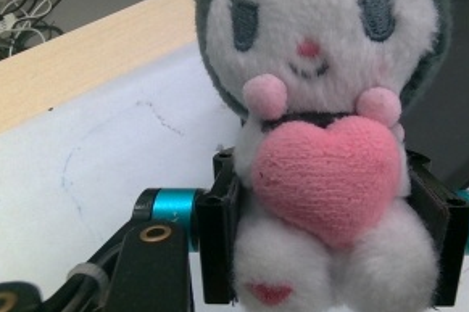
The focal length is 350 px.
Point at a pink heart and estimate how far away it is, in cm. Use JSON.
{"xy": [329, 177], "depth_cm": 5.7}
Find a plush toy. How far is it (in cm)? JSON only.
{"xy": [327, 137], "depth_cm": 5.9}
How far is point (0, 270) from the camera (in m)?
0.195
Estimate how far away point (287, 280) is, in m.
0.064
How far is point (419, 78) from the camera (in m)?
0.068
